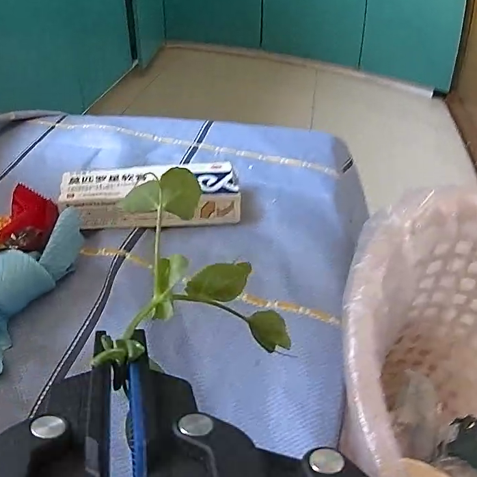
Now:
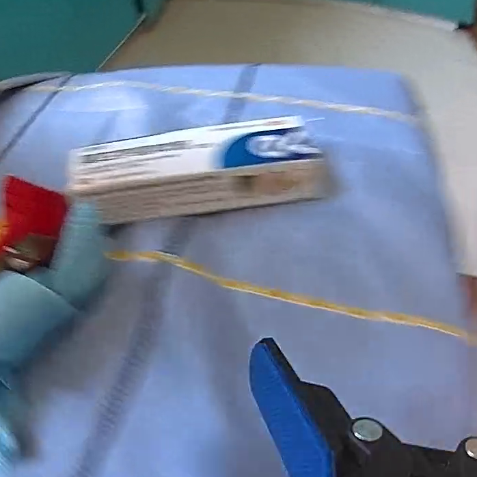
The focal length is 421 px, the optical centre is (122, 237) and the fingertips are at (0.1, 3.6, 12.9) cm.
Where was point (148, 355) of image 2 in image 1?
[102, 317]
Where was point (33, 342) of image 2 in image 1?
[26, 299]
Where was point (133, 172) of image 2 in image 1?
[106, 192]
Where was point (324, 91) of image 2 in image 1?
[267, 146]
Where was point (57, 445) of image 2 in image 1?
[29, 373]
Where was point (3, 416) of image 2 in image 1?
out of view
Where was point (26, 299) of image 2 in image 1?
[25, 269]
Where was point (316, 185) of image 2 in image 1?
[236, 214]
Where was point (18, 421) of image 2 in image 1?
[4, 354]
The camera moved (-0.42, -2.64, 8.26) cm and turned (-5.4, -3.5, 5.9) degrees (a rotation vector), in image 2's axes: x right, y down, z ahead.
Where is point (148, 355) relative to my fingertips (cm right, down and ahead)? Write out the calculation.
In image 1: (102, 317)
Lens distortion: small
Without the rotation = (102, 317) rotated by (5.4, 3.5, -5.9) degrees = (134, 277)
Disparity in y = 277 - 355 = -78 px
Pixels from centre = 277 - 237 = 40 px
Depth = (focal length × move down - pixels from centre × move ahead) / disparity = (421 × (-2.64) - 40 × 8.26) / (-78) = (-1111.44 - 330.4) / (-78) = -1441.84 / (-78) = 18.5 cm
Right of the camera = (x - centre x) × depth / focal length = (148 - 122) × 18.5 / 421 = 1.1 cm
Down from the camera = (y - centre y) × depth / focal length = (355 - 237) × 18.5 / 421 = 5.2 cm
Offset = (right, down, depth) - fingertips = (1.1, 5.2, 18.5) - (0.1, 3.6, 12.9) = (1.0, 1.6, 5.6) cm
Between the fingers? no
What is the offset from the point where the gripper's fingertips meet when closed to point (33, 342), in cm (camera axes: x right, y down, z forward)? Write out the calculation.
In image 1: (26, 299)
Lens distortion: small
Without the rotation = (26, 299) rotated by (5.4, 3.5, -5.9) degrees = (58, 266)
Disparity in y = 266 - 342 = -76 px
Pixels from centre = 266 - 237 = 29 px
Depth = (focal length × move down - pixels from centre × move ahead) / disparity = (421 × (-2.64) - 29 × 8.26) / (-76) = (-1111.44 - 239.54) / (-76) = -1350.98 / (-76) = 17.8 cm
Right of the camera ≈ -3.9 cm
Down from the camera ≈ 4.6 cm
Offset = (right, down, depth) - fingertips = (-3.9, 4.6, 17.8) - (0.1, 3.6, 12.9) = (-4.0, 1.0, 4.9) cm
Between the fingers? no
